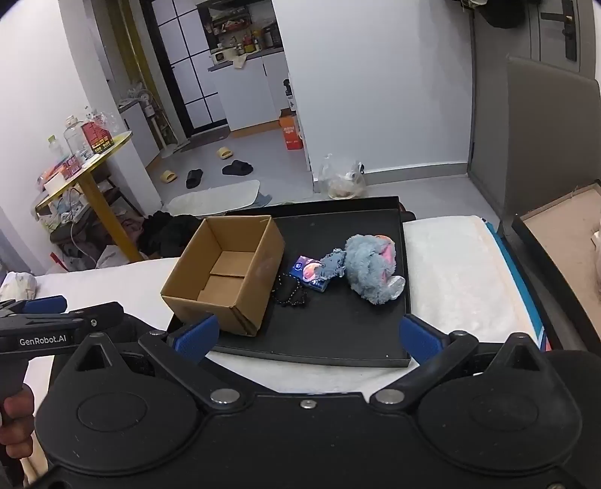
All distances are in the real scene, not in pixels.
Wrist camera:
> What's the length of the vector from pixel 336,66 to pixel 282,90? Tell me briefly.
The estimated distance from pixel 282,90 to pixel 336,66 is 4.2 feet.
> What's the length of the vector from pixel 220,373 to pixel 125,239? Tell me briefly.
The estimated distance from pixel 125,239 to pixel 220,373 is 3.6 feet.
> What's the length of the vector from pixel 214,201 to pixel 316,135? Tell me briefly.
The estimated distance from pixel 316,135 to pixel 214,201 is 2.5 feet.
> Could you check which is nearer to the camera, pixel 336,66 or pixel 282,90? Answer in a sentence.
Out of pixel 336,66 and pixel 282,90, closest to the camera is pixel 336,66.
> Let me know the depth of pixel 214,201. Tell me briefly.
The image puts pixel 214,201 at a depth of 5.5 feet.
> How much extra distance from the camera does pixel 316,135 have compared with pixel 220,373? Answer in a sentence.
The depth of pixel 316,135 minus the depth of pixel 220,373 comes out to 3.3 feet.
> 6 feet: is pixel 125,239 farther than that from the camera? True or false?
false
